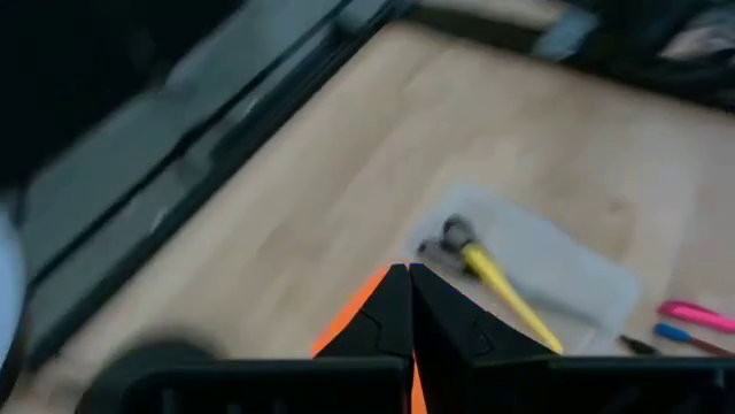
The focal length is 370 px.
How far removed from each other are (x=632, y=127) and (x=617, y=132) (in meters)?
0.025

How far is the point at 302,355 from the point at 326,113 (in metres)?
0.360

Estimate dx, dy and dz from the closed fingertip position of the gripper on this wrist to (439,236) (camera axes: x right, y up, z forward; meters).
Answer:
(0.071, -0.011, 0.331)

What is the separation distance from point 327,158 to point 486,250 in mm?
252

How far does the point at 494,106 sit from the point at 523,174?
0.130 metres

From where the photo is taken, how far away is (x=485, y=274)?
39.3 centimetres

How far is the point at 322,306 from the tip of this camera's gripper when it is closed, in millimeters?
326

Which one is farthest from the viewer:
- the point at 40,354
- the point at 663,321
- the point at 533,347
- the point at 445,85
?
the point at 445,85

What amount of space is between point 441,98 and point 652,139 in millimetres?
290

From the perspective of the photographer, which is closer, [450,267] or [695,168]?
[450,267]

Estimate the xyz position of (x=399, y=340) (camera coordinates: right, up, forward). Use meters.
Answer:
(0.005, -0.022, 0.064)

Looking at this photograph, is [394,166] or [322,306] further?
[394,166]

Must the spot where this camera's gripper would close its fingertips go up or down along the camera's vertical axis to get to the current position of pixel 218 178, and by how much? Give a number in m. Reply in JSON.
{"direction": "up", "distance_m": 0.064}

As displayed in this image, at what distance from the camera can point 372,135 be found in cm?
54.7

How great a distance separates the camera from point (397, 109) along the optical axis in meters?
0.570

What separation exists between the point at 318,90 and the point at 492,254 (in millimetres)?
386

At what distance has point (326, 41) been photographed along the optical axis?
677 mm

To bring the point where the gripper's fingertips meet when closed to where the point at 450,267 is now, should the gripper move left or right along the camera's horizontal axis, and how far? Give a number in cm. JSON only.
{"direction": "right", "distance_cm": 7.9}

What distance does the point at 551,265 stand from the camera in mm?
412

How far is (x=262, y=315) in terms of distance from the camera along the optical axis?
422 millimetres

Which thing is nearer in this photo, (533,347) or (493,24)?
(533,347)

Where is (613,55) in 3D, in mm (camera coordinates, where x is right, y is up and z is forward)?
(372, 237, 563)

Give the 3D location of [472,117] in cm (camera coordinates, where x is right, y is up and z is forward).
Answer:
(15.0, 13.6, 54.5)

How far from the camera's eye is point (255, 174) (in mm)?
531

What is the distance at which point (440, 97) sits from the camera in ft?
1.891

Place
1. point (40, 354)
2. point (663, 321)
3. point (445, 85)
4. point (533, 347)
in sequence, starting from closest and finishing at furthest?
point (533, 347), point (663, 321), point (40, 354), point (445, 85)

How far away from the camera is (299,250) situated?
1.502 feet
